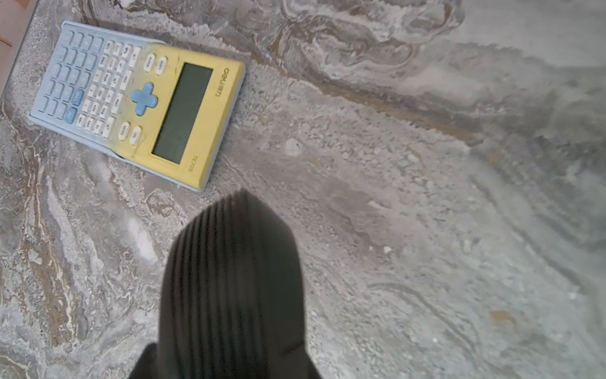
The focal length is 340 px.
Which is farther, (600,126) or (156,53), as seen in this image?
(156,53)

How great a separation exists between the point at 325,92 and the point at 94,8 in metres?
0.200

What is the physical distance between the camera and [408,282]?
0.186 metres

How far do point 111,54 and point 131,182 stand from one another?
8.6 cm

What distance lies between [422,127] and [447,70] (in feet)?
0.100

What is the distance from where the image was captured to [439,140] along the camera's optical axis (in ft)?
0.628

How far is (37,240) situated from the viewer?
0.732 ft

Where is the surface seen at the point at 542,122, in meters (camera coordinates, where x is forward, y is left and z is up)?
(0.186, -0.106, 0.030)

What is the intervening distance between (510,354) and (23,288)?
0.961 ft

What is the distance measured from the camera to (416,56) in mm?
197

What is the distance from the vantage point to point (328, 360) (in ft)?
0.612

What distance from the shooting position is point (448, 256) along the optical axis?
0.608 feet

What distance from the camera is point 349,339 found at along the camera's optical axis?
18.6 cm

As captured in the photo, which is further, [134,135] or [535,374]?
[134,135]

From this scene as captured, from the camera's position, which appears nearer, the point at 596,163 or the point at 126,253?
the point at 596,163

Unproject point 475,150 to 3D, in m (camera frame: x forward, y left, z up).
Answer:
(0.189, -0.080, 0.019)

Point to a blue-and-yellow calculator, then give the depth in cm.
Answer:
[139, 105], 20.1 cm

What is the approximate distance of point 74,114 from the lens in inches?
8.26
